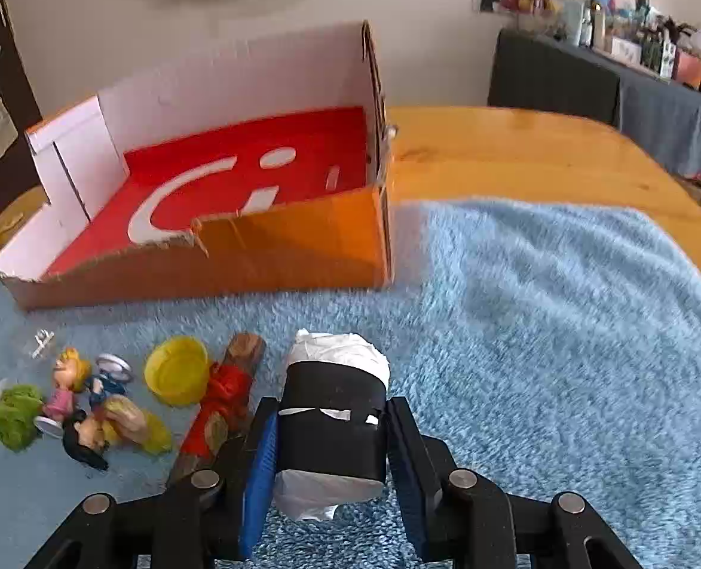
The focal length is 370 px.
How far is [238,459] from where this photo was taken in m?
0.078

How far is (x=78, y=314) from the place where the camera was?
0.548 feet

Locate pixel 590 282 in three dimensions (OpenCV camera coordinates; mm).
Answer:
(113, -4, 148)

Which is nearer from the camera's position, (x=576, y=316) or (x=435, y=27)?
(x=576, y=316)

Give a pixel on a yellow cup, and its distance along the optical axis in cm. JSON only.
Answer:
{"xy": [176, 369], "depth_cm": 13.2}

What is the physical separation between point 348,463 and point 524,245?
0.132 metres

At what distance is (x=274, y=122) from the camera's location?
0.999 ft

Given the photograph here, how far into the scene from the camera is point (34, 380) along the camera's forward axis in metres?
0.136

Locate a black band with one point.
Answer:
[333,442]

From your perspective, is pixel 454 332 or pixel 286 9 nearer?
pixel 454 332

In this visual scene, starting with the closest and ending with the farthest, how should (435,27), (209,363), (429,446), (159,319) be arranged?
(429,446), (209,363), (159,319), (435,27)

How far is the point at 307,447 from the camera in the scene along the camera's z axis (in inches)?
3.64

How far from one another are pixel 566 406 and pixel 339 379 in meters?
0.082

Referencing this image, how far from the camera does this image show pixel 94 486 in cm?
10.0

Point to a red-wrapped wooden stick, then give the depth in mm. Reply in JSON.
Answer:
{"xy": [223, 405], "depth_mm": 115}

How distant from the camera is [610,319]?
0.133 meters

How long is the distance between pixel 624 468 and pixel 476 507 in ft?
0.258

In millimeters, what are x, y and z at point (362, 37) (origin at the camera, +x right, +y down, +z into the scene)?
(13, -206, 258)

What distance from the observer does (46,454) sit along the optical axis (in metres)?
0.108

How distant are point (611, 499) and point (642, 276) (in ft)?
0.386
